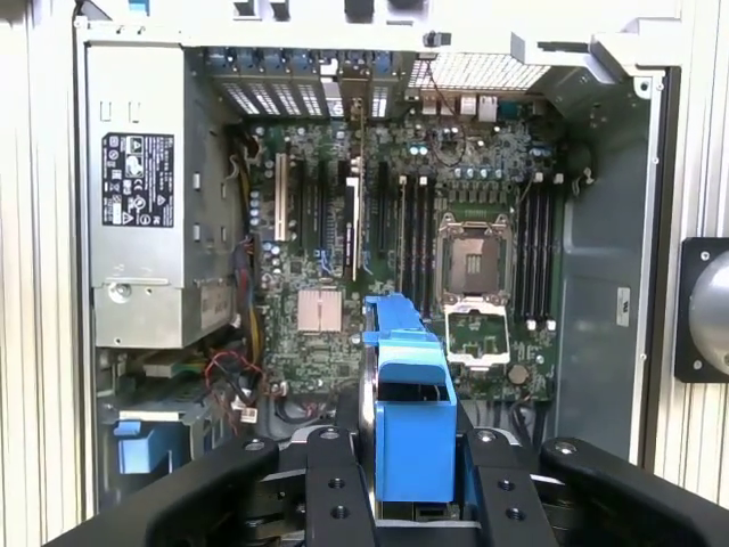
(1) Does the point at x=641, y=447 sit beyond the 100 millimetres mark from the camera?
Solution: yes
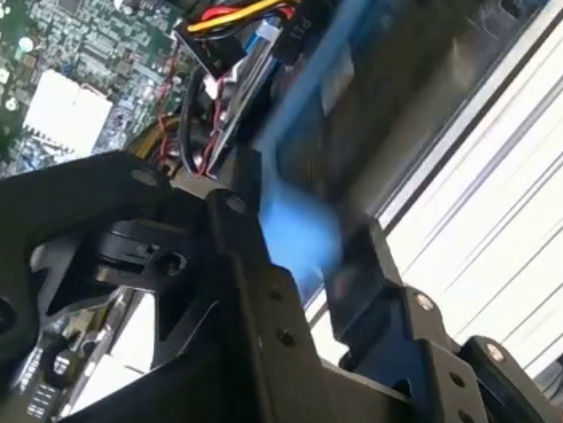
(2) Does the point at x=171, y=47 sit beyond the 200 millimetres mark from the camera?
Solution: yes
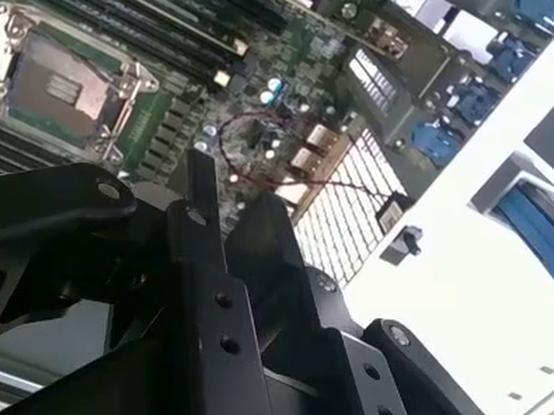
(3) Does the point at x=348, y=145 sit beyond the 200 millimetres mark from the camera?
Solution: yes
